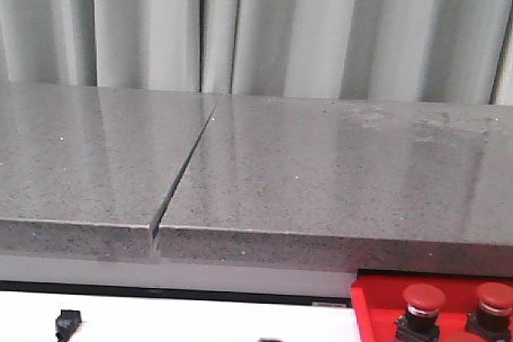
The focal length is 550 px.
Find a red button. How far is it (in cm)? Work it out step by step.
Position in the image: (424, 297)
Endpoints: (404, 290), (442, 303)
Size in pixels = √((442 - 404)² + (303 - 290)²) = 40 px
Actual size ≈ 3.4 cm
Depth = focal length × actual size / size in pixels = 550 × 3.4 / 40 = 46.8 cm
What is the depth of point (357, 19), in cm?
103.8
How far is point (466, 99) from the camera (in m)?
1.12
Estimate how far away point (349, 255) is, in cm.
56.9
